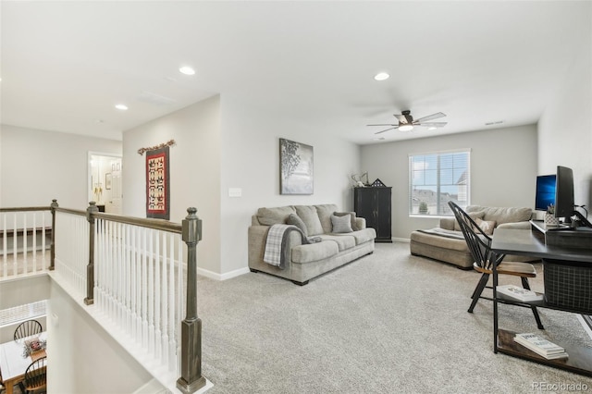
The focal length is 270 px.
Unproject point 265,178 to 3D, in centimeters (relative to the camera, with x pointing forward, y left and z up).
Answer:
(422, 49, 30)

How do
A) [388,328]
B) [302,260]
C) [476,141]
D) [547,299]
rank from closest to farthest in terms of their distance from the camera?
[547,299]
[388,328]
[302,260]
[476,141]

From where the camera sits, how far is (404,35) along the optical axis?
87.7 inches

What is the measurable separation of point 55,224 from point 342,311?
3.97m

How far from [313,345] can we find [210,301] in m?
1.30

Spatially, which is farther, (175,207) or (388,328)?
(175,207)

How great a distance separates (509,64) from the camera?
2750mm

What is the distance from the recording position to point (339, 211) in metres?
6.16

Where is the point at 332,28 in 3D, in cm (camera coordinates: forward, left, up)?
(212, -29, 134)

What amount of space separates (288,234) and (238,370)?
1822mm

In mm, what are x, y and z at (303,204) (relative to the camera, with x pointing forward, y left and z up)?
(5090, -149, -149)

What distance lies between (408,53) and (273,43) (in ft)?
4.14

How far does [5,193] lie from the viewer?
489 cm

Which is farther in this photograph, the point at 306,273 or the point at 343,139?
the point at 343,139

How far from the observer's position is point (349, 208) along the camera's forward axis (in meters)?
6.69

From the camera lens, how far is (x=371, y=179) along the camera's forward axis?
702cm

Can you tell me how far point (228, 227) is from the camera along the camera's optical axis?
362 centimetres

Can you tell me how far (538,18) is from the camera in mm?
2027

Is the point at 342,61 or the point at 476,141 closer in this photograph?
the point at 342,61

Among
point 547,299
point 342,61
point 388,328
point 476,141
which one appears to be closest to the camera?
point 547,299

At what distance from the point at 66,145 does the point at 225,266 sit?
15.7 ft

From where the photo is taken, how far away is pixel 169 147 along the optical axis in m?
4.34

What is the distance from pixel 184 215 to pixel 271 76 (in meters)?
2.39
